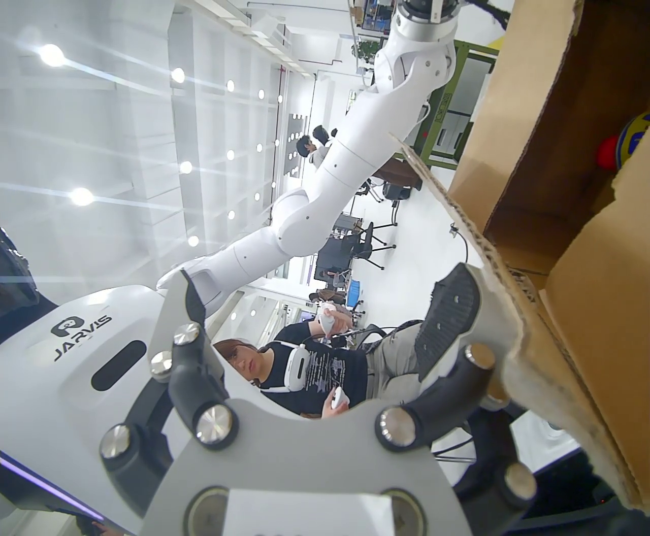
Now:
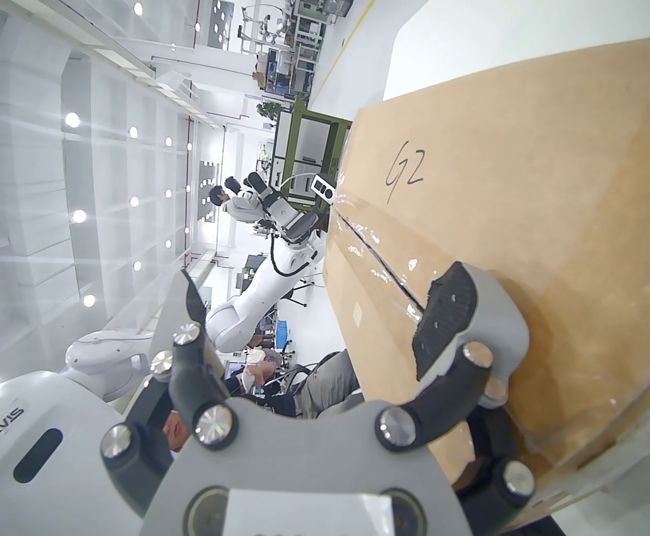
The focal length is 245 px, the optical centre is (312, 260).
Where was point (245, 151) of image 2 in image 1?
[334, 100]
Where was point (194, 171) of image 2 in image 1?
[283, 125]
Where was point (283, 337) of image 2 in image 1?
[354, 296]
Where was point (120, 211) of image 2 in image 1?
[219, 164]
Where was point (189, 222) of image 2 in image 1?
[276, 177]
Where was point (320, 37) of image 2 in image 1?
out of view
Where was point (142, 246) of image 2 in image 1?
[235, 197]
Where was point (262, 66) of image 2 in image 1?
[361, 0]
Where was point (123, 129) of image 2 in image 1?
[222, 83]
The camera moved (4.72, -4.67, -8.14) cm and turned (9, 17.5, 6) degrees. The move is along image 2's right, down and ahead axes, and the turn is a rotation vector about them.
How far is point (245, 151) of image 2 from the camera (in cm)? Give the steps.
Match in image 1: (334, 100)
Lens distortion: small
Corrected for the turn = (334, 100) rotated by (-9, -17.5, -6) degrees = (245, 149)
Disparity in y = 149 − 151 = -2 px, too small to triangulate
Estimated depth ≈ 660.3 cm
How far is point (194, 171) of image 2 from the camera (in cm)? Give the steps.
Match in image 1: (283, 125)
Lens distortion: small
Corrected for the turn = (283, 125) rotated by (-9, -17.5, -6) degrees = (194, 170)
Disparity in y = 170 − 171 = -1 px, too small to triangulate
Estimated depth ≈ 664.6 cm
